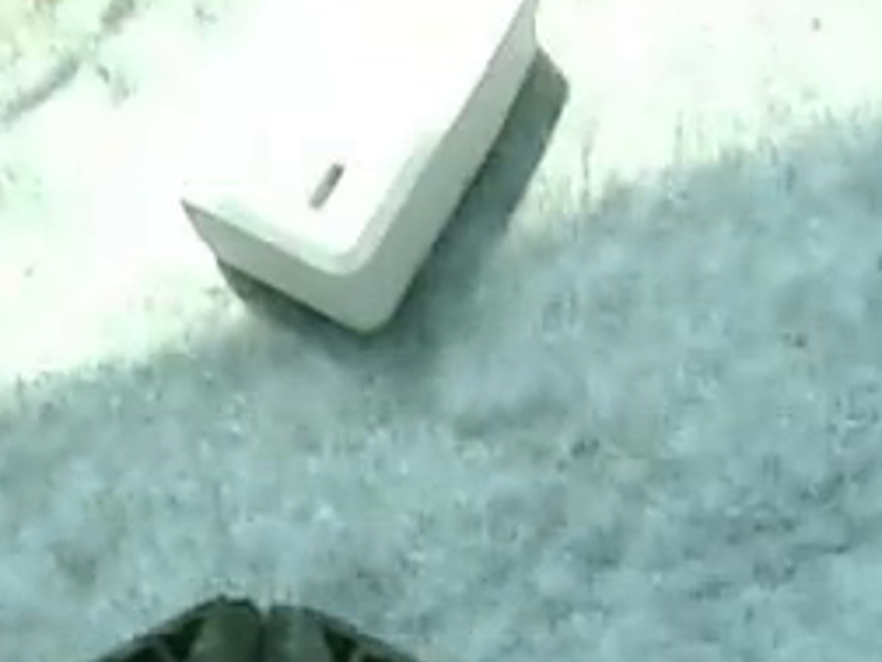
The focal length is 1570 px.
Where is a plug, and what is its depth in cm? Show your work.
Position in the image: (376, 64)
Endpoints: (235, 26), (486, 152)
Apparent span = √((486 - 235)² + (152 - 26)²) = 281 px
Physical span ≈ 3.6 cm
Distance = focal length · physical span / apparent span = 1570 · 3.6 / 281 = 20.1 cm
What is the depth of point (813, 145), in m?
0.204
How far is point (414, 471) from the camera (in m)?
0.199
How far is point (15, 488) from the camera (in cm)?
21.1
